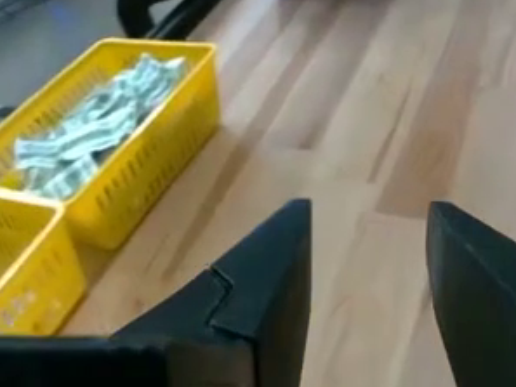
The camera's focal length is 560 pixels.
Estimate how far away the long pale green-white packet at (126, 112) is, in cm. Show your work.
True size ~ 12.1 cm
Opposite edges: (23, 182), (184, 73)
Apparent size = sqrt((184 - 23)**2 + (182 - 73)**2) = 194 px
Distance = focal length * true size / apparent size = 560 * 12.1 / 194 = 34.9 cm
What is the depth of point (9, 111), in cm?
221.7
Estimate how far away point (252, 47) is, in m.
0.491
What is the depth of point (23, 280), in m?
0.264
